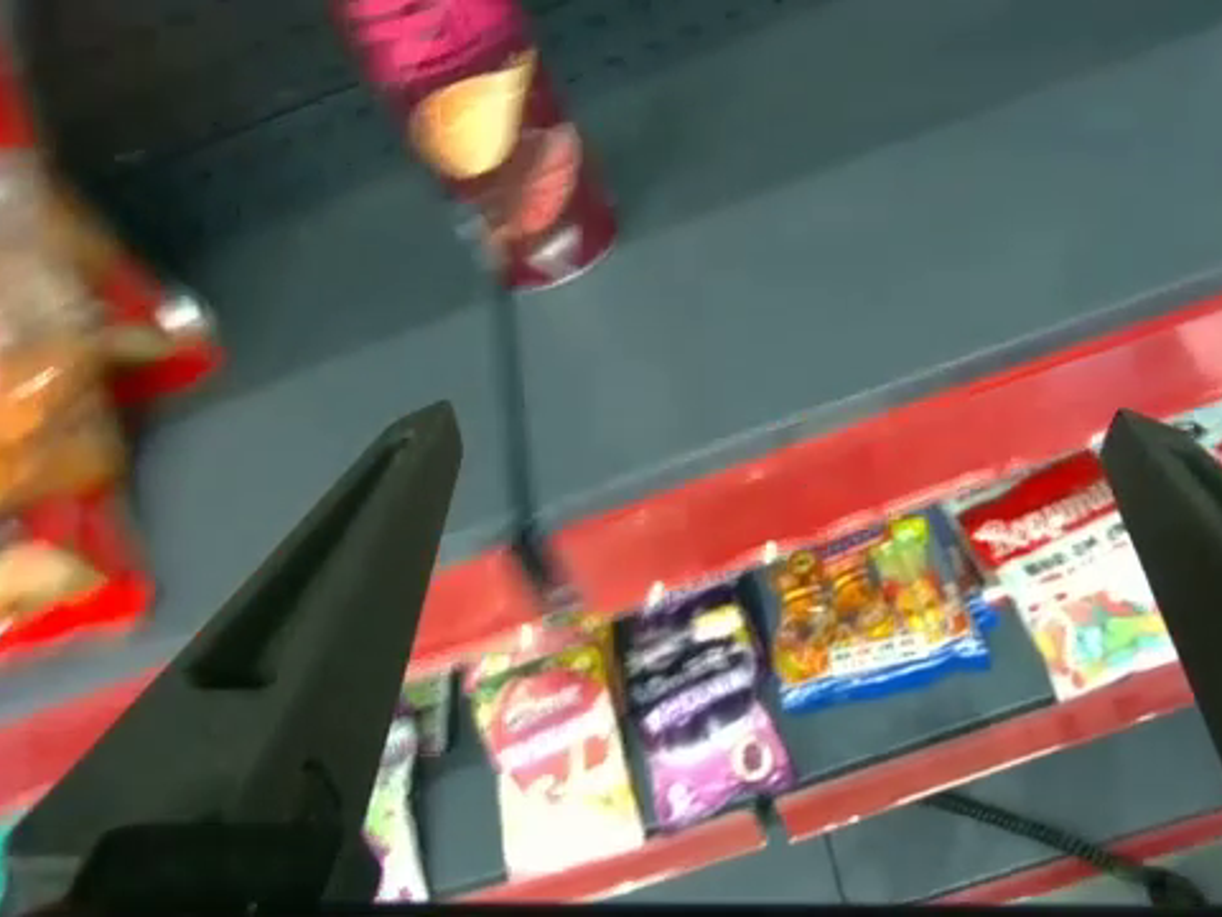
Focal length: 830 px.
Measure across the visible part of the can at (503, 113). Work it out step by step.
True span ≈ 5.9 cm
Endpoints: (421, 157), (551, 88)
Span in pixels = √((551 - 421)² + (157 - 88)²) = 147 px
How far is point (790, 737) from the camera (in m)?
0.64
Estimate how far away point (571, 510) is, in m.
0.30
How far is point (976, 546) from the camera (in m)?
0.65
